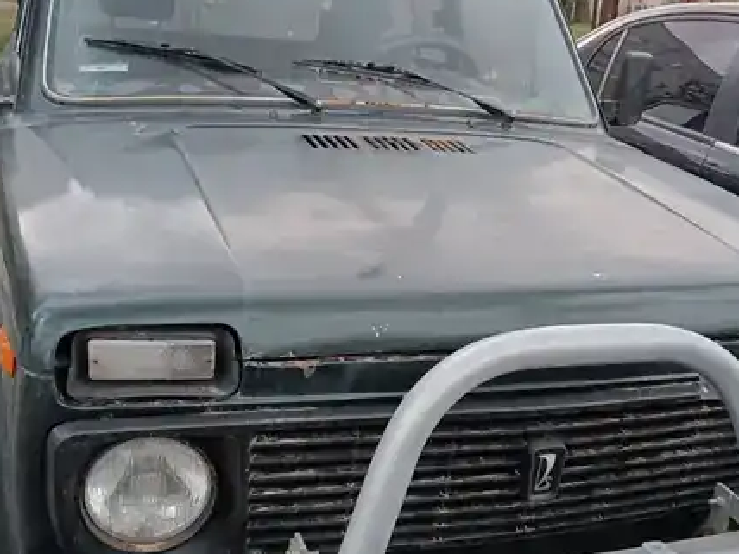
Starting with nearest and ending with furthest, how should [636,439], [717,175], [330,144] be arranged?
[636,439]
[330,144]
[717,175]

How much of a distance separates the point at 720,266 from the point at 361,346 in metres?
0.91

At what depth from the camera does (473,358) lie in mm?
1894

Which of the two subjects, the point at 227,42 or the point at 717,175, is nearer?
the point at 227,42

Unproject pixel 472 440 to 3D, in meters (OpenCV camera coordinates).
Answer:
(0.21, 0.33, 2.12)

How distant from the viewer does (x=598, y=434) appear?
2231 mm

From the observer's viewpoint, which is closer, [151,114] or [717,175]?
[151,114]

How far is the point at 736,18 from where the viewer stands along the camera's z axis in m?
4.62

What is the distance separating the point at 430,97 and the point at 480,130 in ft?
0.64

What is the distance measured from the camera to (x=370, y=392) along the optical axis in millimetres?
2029

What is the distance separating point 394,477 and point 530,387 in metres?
0.42

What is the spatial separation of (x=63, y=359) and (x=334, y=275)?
531 millimetres

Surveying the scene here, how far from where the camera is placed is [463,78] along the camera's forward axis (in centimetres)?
344

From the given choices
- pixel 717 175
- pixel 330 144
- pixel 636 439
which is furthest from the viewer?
pixel 717 175

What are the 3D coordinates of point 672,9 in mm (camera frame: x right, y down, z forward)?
(1454, -1283, 5070)

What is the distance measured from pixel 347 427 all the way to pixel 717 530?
38.7 inches

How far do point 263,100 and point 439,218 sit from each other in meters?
0.87

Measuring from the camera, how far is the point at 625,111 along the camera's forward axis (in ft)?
12.8

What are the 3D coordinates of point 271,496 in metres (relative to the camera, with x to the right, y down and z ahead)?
(-0.19, 0.42, 2.04)

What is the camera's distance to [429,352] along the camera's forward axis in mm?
2049

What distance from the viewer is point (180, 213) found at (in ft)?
7.63

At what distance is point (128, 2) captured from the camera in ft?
10.3

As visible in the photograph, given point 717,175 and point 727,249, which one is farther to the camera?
point 717,175
